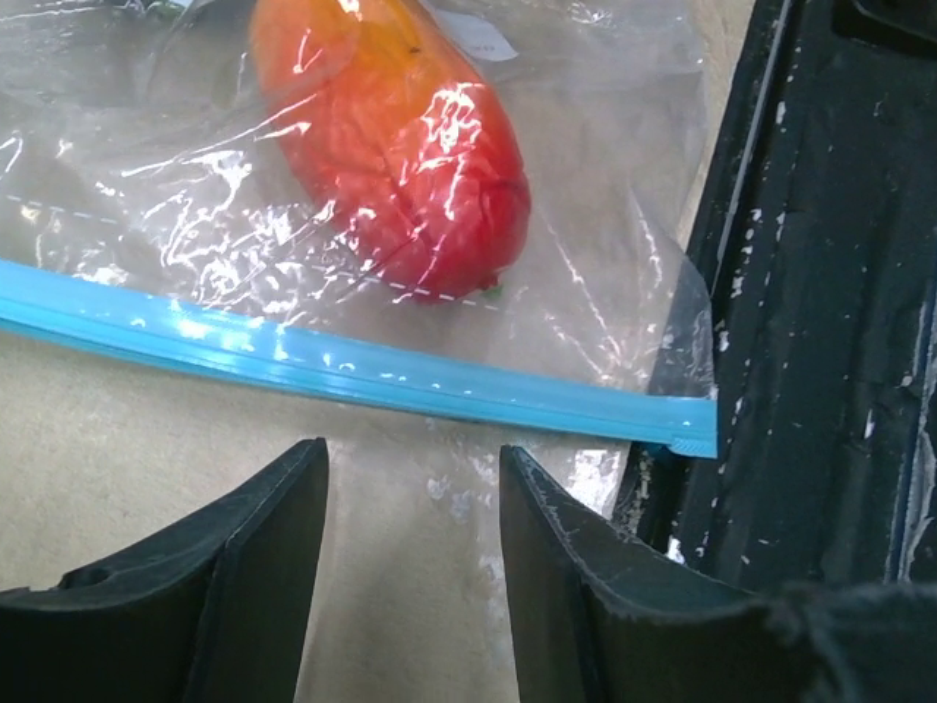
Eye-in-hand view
**Question:** What lateral correction lines the TCP up with the teal-blue zip strip at column 254, row 346? In mm, please. Return JSON. Count left as positive.
**Answer:** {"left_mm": 32}

**Question:** How much farther forward along the approach axis is the teal-blue zip strip at column 254, row 346 than the fingertips? In mm, please. Return JSON.
**Answer:** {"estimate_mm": 8}

